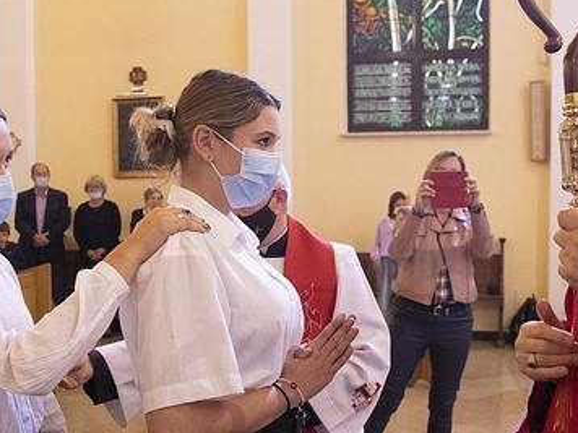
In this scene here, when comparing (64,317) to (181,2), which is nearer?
(64,317)

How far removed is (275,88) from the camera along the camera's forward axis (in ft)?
29.0

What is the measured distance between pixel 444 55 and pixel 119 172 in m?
3.81

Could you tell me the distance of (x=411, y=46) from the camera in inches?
348

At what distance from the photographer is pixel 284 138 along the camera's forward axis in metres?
8.92

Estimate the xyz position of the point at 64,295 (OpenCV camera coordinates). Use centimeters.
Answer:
(-252, 89, 916)

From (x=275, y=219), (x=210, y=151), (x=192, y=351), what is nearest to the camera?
(x=192, y=351)

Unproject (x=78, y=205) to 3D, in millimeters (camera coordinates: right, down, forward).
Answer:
(-2439, -131, 9513)

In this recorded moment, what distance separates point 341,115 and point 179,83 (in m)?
1.87

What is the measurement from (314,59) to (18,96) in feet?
11.2

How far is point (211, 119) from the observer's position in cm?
175

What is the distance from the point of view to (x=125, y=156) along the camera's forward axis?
9.33 meters

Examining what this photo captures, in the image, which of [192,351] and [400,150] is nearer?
[192,351]

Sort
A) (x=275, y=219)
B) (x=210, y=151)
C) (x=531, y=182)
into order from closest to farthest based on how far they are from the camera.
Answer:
1. (x=210, y=151)
2. (x=275, y=219)
3. (x=531, y=182)

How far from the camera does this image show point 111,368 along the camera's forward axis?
1872 mm

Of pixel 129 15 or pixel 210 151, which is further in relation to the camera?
pixel 129 15

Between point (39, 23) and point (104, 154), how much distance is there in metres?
1.72

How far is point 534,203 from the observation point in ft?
28.3

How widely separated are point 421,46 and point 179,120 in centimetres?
738

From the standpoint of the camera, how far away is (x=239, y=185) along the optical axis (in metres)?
1.78

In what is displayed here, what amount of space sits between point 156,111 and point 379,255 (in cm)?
637

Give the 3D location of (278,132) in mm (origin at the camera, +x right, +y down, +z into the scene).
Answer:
(-25, -191, 1886)

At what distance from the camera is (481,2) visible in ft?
28.5
